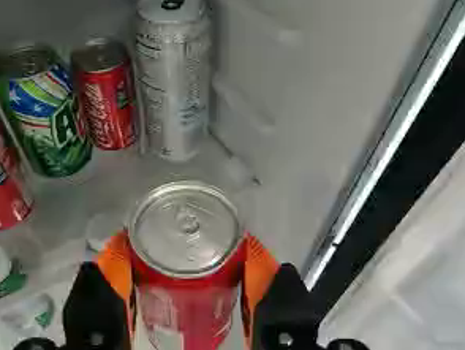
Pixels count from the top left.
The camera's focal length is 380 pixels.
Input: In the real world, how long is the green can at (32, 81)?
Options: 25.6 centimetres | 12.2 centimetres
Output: 12.2 centimetres
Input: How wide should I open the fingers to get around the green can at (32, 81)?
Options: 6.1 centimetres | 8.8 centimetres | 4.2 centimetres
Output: 6.1 centimetres
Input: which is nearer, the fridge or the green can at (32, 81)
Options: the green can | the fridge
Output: the fridge
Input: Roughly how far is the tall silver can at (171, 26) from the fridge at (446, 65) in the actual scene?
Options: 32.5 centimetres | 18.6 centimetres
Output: 18.6 centimetres
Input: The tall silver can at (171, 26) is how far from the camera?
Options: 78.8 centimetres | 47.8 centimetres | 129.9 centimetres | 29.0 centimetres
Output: 29.0 centimetres
